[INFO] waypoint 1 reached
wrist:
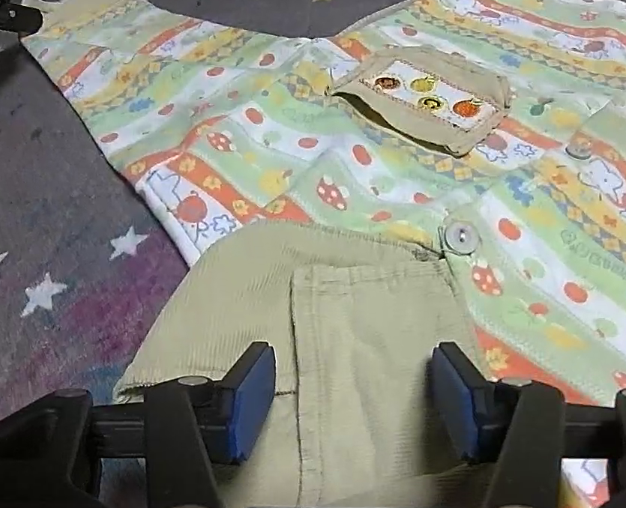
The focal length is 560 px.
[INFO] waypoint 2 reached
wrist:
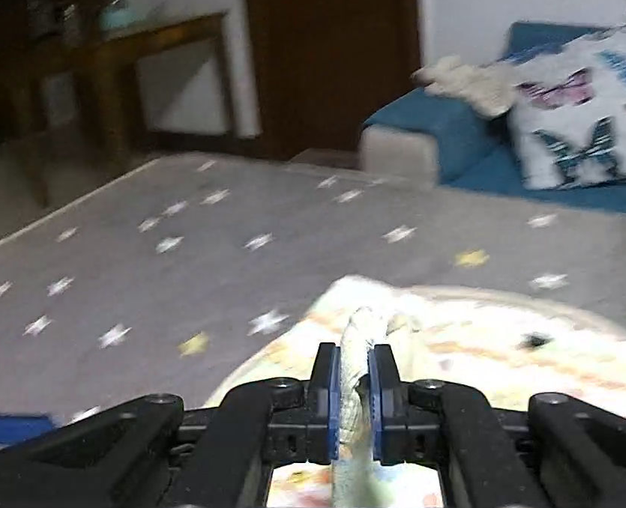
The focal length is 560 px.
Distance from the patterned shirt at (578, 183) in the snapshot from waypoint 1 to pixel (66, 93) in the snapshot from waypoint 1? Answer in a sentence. As the crow flies, pixel (66, 93) in the snapshot from waypoint 1 to the patterned shirt at (578, 183) in the snapshot from waypoint 1 is 11.5 in.
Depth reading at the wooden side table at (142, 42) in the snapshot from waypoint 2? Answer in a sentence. The distance from the camera to the wooden side table at (142, 42) in the snapshot from waypoint 2 is 82.1 in.
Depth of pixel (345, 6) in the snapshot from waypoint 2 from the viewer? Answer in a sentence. Pixel (345, 6) in the snapshot from waypoint 2 has a depth from the camera of 89.2 in.
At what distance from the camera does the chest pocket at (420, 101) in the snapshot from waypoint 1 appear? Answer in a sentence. The camera sees the chest pocket at (420, 101) in the snapshot from waypoint 1 at a depth of 10.6 in.
